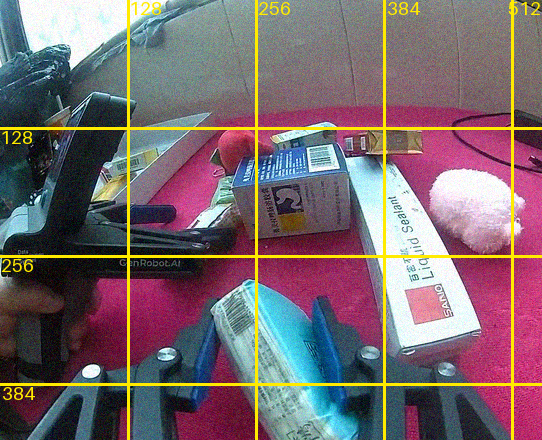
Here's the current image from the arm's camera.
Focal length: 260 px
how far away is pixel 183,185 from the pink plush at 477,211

12.2 inches

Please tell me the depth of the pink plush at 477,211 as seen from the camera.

5.1 inches

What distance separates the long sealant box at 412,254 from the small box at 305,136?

6.9 inches

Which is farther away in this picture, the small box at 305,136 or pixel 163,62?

pixel 163,62

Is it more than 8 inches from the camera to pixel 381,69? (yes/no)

yes

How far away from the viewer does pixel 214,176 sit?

12.5 inches

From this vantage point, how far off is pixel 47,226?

3.9 inches

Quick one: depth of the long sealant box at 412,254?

5.0 inches

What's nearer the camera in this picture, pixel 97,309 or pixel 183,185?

pixel 97,309

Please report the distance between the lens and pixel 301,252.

7.4 inches

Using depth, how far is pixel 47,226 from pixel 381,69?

19.0 inches

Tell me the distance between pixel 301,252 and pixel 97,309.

6.2 inches

